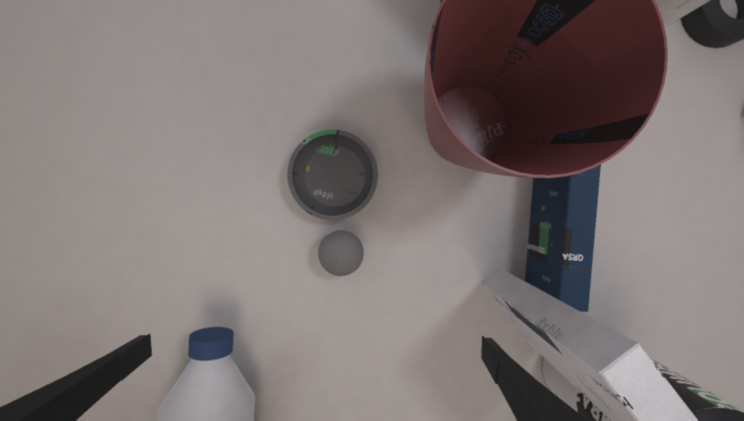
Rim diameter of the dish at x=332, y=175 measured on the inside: 6.2 centimetres
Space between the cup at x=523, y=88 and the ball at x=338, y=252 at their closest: 8.7 centimetres
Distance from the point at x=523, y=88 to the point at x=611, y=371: 18.5 centimetres
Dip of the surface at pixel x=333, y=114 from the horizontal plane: 0 deg
